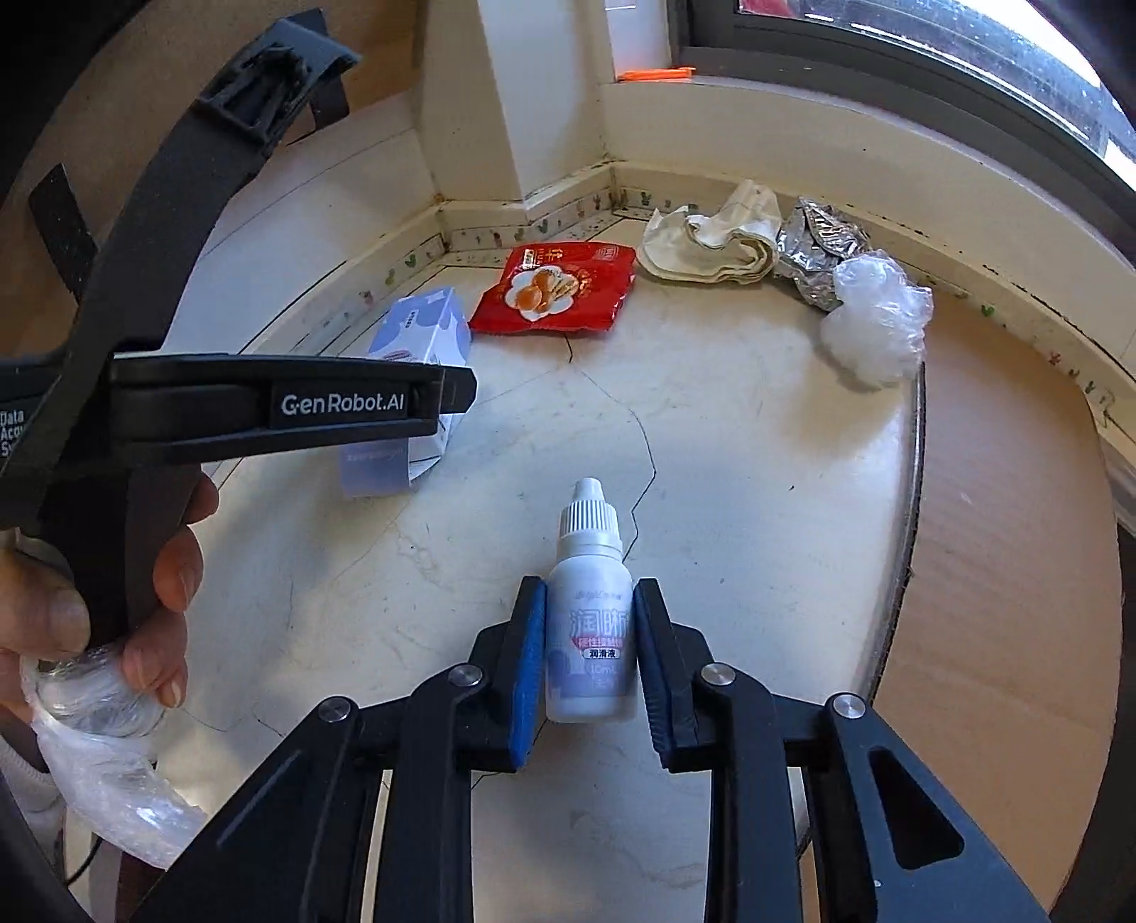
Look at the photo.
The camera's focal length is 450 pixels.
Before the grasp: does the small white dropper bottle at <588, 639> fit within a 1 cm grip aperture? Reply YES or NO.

NO

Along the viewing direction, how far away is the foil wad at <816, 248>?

18.1 cm

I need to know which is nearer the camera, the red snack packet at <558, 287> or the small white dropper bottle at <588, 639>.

the small white dropper bottle

